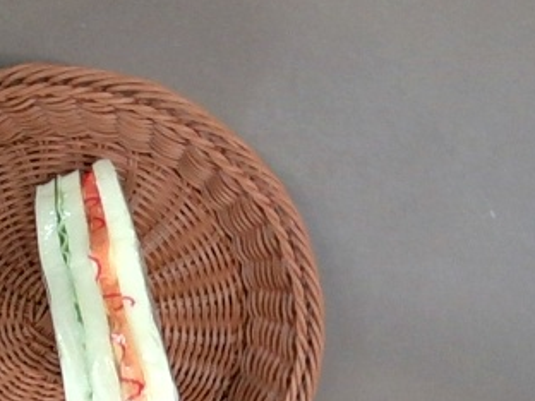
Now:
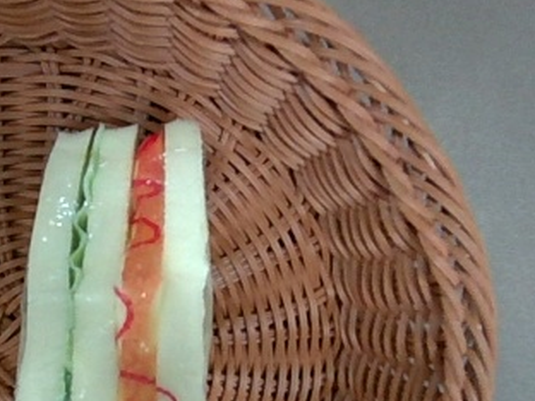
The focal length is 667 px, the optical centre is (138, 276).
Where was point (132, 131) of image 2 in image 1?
[76, 173]
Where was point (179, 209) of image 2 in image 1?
[111, 206]
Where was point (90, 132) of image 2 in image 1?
[53, 181]
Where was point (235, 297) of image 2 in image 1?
[165, 251]
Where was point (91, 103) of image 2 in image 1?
[50, 165]
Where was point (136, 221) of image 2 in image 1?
[91, 220]
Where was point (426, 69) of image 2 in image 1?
[234, 89]
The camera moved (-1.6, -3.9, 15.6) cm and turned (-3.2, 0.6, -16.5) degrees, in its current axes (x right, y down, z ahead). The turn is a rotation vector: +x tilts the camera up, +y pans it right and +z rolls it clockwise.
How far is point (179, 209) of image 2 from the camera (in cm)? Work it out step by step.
Match in image 1: (111, 206)
Lens distortion: small
With the camera's turn undone = (111, 206) rotated by (3.2, -0.6, 16.5) degrees = (130, 163)
Shift in x = 130 − 179 = -49 px
Pixels from centre = 130 − 138 = -8 px
Depth = (focal length × move right − pixels from centre × move ahead) ÷ shift = (667 × (-1.6) − (-8) × 15.6) ÷ (-49) = (-1067.2 − (-124.8)) ÷ (-49) = -942.4 ÷ (-49) = 19.2 cm
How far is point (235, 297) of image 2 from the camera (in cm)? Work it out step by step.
Match in image 1: (165, 251)
Lens distortion: small
With the camera's turn undone = (165, 251) rotated by (3.2, -0.6, 16.5) degrees = (170, 222)
Shift in y = 222 − 297 = -75 px
Pixels from centre = 222 − 276 = -54 px
Depth = (focal length × move down − pixels from centre × move ahead) ÷ shift = (667 × (-3.9) − (-54) × 15.6) ÷ (-75) = (-2601.3 − (-842.4)) ÷ (-75) = -1758.9 ÷ (-75) = 23.5 cm
